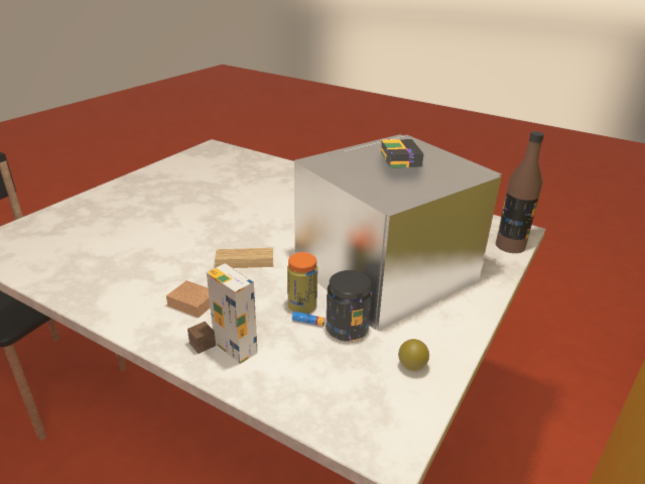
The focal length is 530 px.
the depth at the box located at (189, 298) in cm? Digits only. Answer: 108.2
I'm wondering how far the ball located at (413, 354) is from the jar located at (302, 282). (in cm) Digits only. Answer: 26.0
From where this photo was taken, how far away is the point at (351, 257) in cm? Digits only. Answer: 104.7
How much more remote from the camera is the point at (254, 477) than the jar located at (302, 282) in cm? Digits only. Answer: 71.1
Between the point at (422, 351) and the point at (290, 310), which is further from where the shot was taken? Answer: point at (290, 310)
